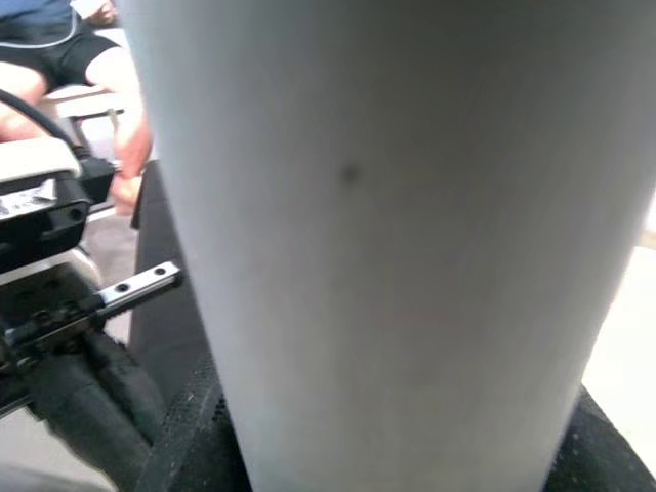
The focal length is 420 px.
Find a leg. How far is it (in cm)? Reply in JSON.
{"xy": [390, 235], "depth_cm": 4.4}
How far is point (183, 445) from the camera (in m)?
0.06
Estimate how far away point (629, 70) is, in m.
0.04
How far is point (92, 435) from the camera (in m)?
0.15
